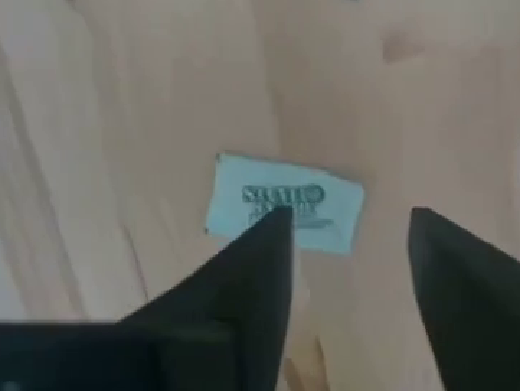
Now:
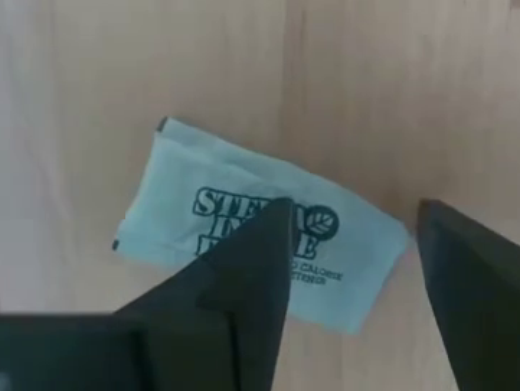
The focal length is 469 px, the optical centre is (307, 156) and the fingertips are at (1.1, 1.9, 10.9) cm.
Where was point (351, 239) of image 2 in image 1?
[333, 200]
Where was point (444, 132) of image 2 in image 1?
[367, 130]
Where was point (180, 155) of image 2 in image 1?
[231, 172]
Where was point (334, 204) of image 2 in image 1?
[320, 182]
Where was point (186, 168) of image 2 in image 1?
[235, 179]
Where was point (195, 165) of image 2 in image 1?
[240, 176]
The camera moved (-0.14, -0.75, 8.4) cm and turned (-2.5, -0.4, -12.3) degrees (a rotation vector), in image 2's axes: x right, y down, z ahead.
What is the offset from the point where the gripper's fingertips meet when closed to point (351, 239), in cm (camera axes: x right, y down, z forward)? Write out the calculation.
In image 1: (333, 200)
Lens distortion: small
Without the rotation = (333, 200) rotated by (2.5, 0.4, 12.3) degrees = (328, 184)
Shift in y = 184 − 239 = -55 px
Pixels from centre = 184 − 156 = 28 px
Depth = (focal length × move down − pixels from centre × move ahead) ÷ shift = (469 × (-0.75) − 28 × 8.4) ÷ (-55) = (-351.75 − 235.2) ÷ (-55) = -586.95 ÷ (-55) = 10.7 cm
Right of the camera = (x − centre x) × depth ÷ focal length = (351 − 307) × 10.7 ÷ 469 = 1.0 cm
Down from the camera = (y − centre y) × depth ÷ focal length = (239 − 156) × 10.7 ÷ 469 = 1.9 cm
From the fingertips = (right, down, depth) − fingertips = (1.0, 1.9, 10.7) − (1.1, 1.9, 10.9) = (-0.1, 0.0, -0.2) cm
If I closed now, would that point be between the fingertips? yes
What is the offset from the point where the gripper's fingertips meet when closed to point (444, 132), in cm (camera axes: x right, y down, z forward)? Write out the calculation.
In image 1: (367, 130)
Lens distortion: small
Without the rotation = (367, 130) rotated by (2.5, 0.4, 12.3) degrees = (377, 123)
Shift in x = 377 − 444 = -67 px
Pixels from centre = 377 − 307 = 70 px
Depth = (focal length × move right − pixels from centre × move ahead) ÷ shift = (469 × (-0.14) − 70 × 8.4) ÷ (-67) = (-65.66 − 588) ÷ (-67) = -653.66 ÷ (-67) = 9.8 cm
Right of the camera = (x − centre x) × depth ÷ focal length = (444 − 307) × 9.8 ÷ 469 = 2.9 cm
Down from the camera = (y − centre y) × depth ÷ focal length = (132 − 156) × 9.8 ÷ 469 = -0.5 cm
From the fingertips = (right, down, depth) − fingertips = (2.9, -0.5, 9.8) − (1.1, 1.9, 10.9) = (1.8, -2.4, -1.1) cm
If I closed now, would that point be between the fingertips? no
